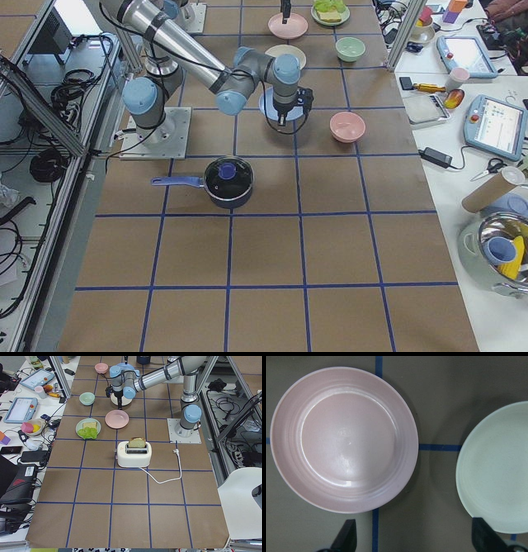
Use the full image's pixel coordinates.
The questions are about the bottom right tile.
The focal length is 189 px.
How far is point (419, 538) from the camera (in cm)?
31.7
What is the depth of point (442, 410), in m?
0.285
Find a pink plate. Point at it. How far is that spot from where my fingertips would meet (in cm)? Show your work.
Where the fingertips would meet: pixel (412, 522), depth ≈ 16.0 cm
Pink plate: pixel (344, 437), depth ≈ 28.0 cm
Ahead = object depth - fingertip depth = 28.0 - 16.0 = 12.0 cm
Right of the fingertips ≈ -9.2 cm
Down from the fingertips ≈ -8.2 cm
Distance = √(ahead² + right² + down²) = √(12.0² + (-9.2)² + (-8.2)²) = 17.2 cm
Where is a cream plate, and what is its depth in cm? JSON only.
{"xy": [499, 471], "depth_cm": 29.7}
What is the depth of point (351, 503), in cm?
28.5
